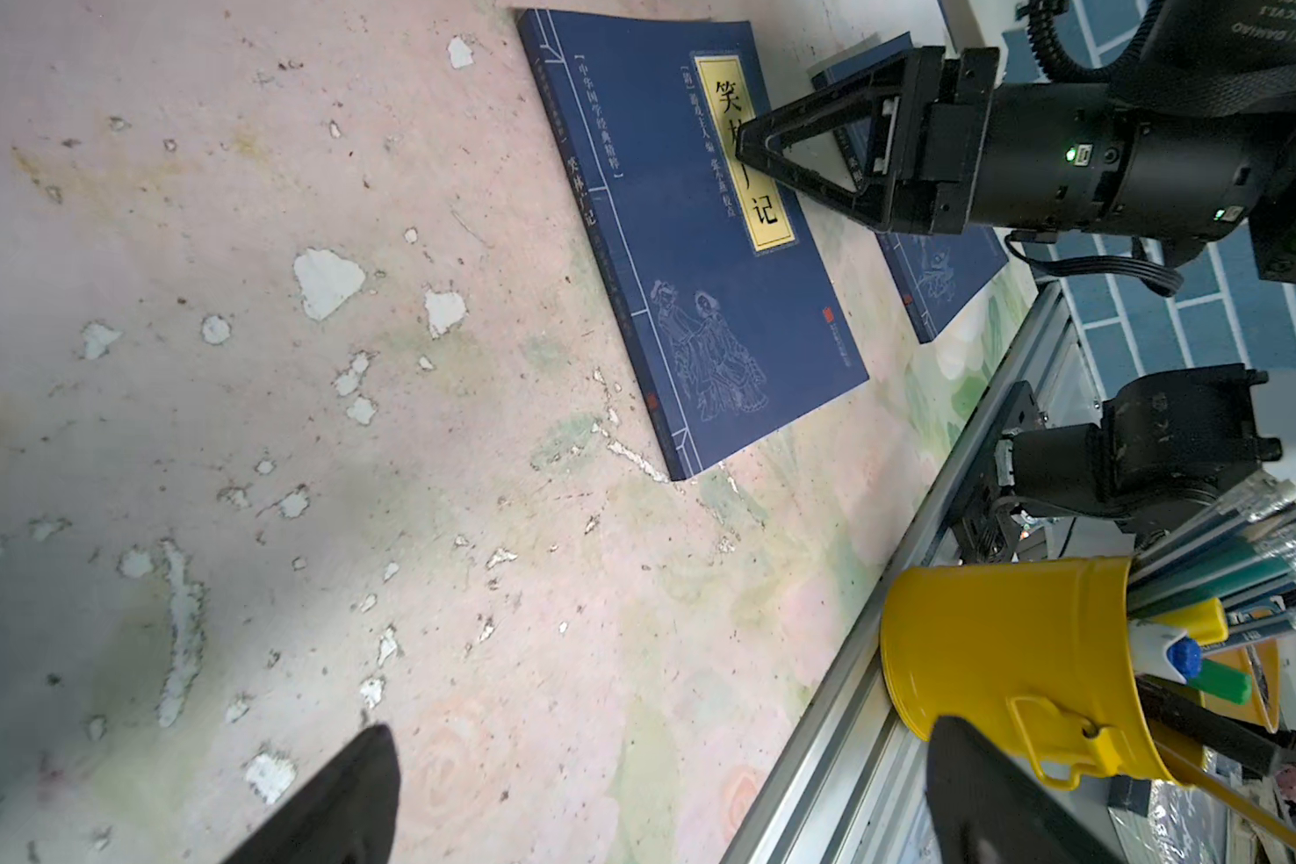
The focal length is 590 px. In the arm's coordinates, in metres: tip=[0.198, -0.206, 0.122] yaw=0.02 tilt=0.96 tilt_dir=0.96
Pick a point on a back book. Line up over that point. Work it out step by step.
Back book: at (726, 309)
Where the gripper would land: (412, 668)
Gap right in the image ~ 0.125 m
Gap up in the image ~ 0.136 m
Image right, in the arm's axes = (cos(yaw), sin(yaw)) = (cos(0.02), sin(0.02)) = (1.000, 0.020)
Image up, in the arm's axes = (-sin(yaw), cos(yaw)) = (-0.020, 1.000)
Move = gap right * image right + gap up * image up = 0.125 * (1.000, 0.020) + 0.136 * (-0.020, 1.000) = (0.122, 0.139) m
Target = tip + move = (0.198, -0.206) + (0.122, 0.139) = (0.320, -0.067) m
Distance to move = sqrt(0.122**2 + 0.139**2) = 0.185 m
Lined up before moving (within 0.02 m)? 0.185 >= 0.02, so no
